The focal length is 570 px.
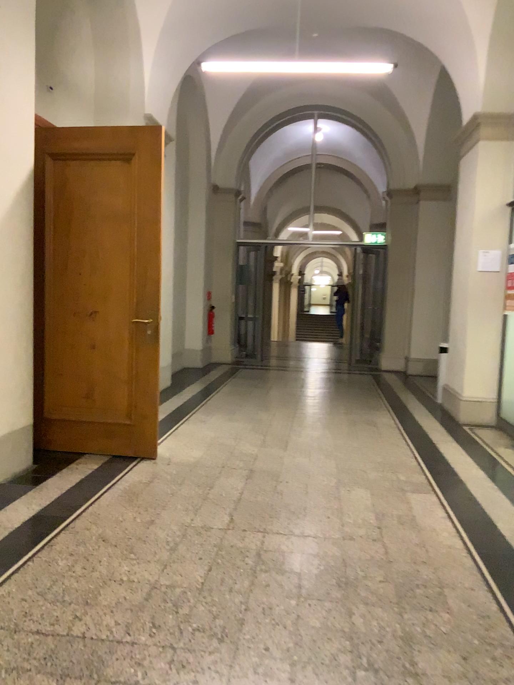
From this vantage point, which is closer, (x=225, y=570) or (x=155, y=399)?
(x=225, y=570)

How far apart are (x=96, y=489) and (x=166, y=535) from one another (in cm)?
76

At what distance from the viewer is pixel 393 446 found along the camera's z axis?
4520 millimetres

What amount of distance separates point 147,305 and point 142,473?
1.18m

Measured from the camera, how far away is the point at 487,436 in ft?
15.9

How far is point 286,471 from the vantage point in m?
3.87

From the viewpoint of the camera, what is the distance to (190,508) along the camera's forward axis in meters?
3.15

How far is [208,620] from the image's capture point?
6.86 ft

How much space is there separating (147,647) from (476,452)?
3239 mm

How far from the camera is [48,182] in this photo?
13.6ft

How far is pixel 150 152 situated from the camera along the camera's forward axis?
399 centimetres

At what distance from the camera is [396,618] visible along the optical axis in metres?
2.16

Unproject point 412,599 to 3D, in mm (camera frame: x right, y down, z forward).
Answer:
(630, 1066, 2291)

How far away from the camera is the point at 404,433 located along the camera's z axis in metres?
4.95

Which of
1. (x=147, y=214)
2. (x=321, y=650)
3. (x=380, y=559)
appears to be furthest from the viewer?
(x=147, y=214)

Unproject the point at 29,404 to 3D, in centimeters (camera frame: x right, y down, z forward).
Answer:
(-154, 47, 388)

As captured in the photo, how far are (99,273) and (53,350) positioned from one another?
0.67 m

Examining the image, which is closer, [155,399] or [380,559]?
[380,559]

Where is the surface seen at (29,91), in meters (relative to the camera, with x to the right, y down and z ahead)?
(-1.42, -1.53, 3.57)

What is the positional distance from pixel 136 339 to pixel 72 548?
69.8 inches

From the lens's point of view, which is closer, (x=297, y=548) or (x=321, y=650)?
(x=321, y=650)

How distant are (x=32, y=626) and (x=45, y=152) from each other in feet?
10.7

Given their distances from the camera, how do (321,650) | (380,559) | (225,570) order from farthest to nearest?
(380,559) > (225,570) > (321,650)
